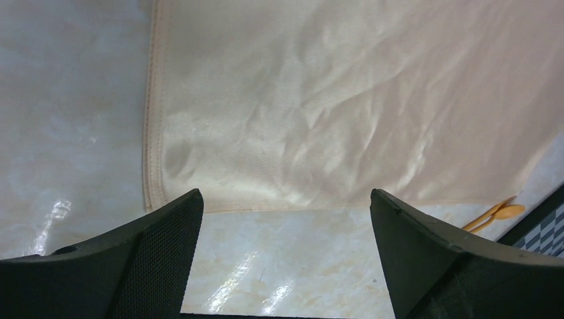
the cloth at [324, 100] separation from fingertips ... 3.6 in
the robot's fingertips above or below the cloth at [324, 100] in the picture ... below
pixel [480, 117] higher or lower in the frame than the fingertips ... higher
